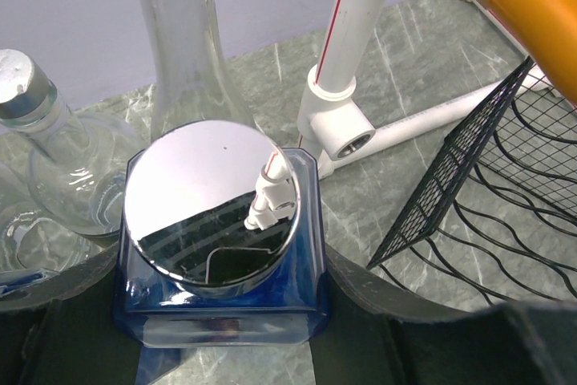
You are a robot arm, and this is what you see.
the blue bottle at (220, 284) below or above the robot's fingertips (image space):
below
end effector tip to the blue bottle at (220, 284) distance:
6.3 centimetres
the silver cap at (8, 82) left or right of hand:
left
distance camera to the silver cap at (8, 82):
16.1 centimetres
